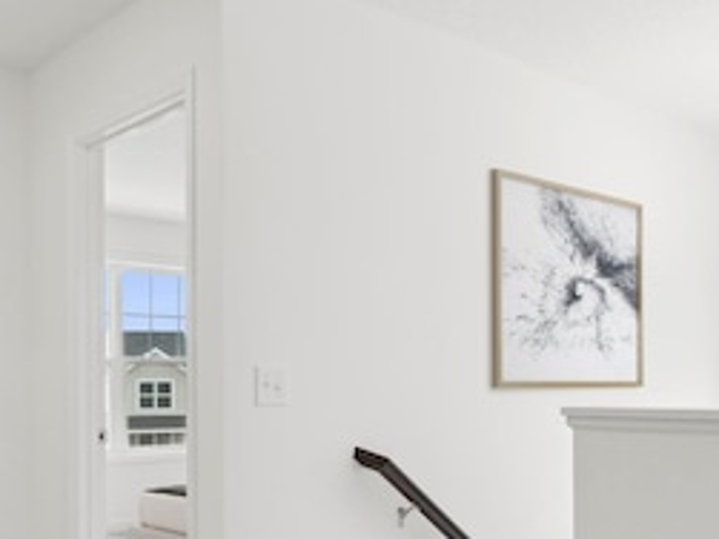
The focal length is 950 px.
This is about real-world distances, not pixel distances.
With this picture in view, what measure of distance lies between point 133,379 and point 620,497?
564 centimetres

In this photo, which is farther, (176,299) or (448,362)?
(176,299)

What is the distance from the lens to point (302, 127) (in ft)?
9.91

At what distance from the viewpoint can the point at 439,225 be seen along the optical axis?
11.4 feet

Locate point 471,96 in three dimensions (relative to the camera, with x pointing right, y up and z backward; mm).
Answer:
(410, 628, -3680)

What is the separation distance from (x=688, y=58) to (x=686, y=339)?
147 cm

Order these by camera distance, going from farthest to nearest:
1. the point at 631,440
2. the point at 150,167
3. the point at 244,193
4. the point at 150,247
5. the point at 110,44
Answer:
the point at 150,247 → the point at 150,167 → the point at 110,44 → the point at 244,193 → the point at 631,440

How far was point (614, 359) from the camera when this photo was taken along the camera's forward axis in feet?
14.0

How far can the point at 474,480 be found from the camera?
11.5 ft

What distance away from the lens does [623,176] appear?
4455 mm

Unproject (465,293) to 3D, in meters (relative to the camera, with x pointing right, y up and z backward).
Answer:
(0.39, -0.10, -3.55)

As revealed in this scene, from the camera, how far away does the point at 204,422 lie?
275 cm

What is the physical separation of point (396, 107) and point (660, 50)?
116 centimetres

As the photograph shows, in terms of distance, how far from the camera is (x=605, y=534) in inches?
82.8

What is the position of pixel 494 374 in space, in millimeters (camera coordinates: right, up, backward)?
(511, -407, -3626)

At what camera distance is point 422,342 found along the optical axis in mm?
3345

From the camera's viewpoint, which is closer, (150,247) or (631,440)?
(631,440)

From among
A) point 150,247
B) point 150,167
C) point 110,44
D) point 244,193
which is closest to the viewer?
point 244,193

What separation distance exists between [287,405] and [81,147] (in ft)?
4.33

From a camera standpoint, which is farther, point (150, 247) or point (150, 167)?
point (150, 247)

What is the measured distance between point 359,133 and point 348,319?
2.02 feet

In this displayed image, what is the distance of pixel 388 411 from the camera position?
3181mm

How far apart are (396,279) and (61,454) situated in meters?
1.42
